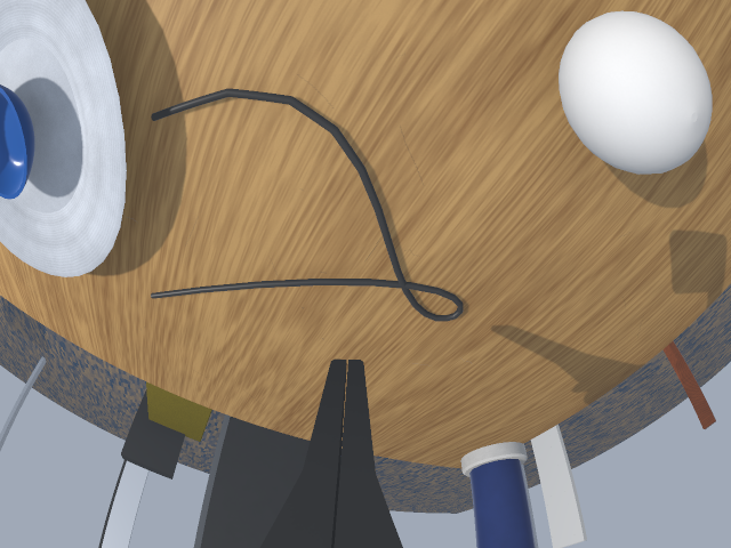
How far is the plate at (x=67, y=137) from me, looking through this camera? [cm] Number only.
12.6
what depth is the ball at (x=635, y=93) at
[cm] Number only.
6.8
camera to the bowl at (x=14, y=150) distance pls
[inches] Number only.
4.7
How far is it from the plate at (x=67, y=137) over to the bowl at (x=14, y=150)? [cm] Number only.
6.0
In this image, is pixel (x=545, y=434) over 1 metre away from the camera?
yep
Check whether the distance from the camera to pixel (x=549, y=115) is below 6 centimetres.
nope
